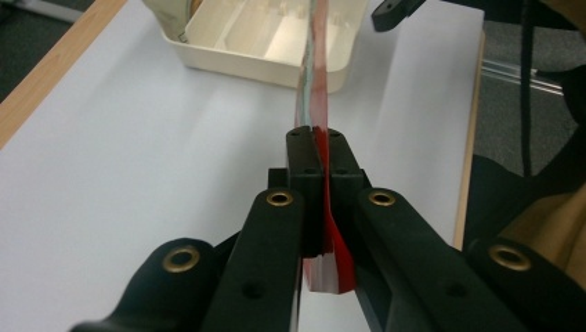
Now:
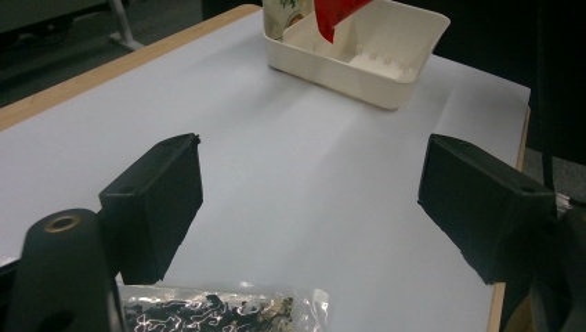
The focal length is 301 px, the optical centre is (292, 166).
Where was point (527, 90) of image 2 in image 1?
[479, 14]
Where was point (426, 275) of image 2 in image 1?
hidden
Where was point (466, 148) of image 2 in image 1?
on the gripper
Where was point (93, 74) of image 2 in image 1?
out of view
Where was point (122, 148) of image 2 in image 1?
[56, 234]
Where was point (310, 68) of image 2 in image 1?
[230, 65]
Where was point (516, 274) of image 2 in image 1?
on the gripper
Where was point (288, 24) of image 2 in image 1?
[188, 12]
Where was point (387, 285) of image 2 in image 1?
[350, 314]
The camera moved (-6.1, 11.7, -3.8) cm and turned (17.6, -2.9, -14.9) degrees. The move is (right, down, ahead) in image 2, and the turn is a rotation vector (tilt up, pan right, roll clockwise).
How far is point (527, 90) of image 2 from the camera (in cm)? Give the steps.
Match in image 1: (479, 14)
Lens distortion: small
With the camera's turn undone = (479, 14) rotated by (-17.6, 2.9, 14.9) degrees = (506, 164)
Shift in y = 164 - 90 = 74 px
Pixels from centre = 164 - 166 = -2 px
Depth = (focal length × move down - pixels from centre × move ahead) / shift = (301 × 11.7 - (-2) × (-3.8)) / 74 = (3521.7 - 7.6) / 74 = 3514.1 / 74 = 47.5 cm
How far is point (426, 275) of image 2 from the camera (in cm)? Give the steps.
Match in image 1: hidden, so can't triangulate
Depth by eye ≈ 25.8 cm
